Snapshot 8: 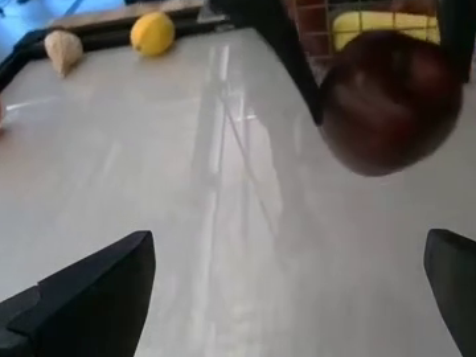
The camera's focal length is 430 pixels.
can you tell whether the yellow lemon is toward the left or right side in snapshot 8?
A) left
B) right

A

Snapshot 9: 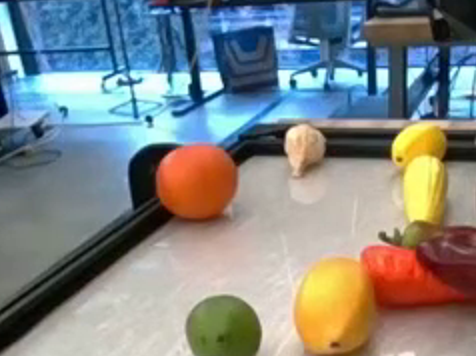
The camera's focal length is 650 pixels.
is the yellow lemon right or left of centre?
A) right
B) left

A

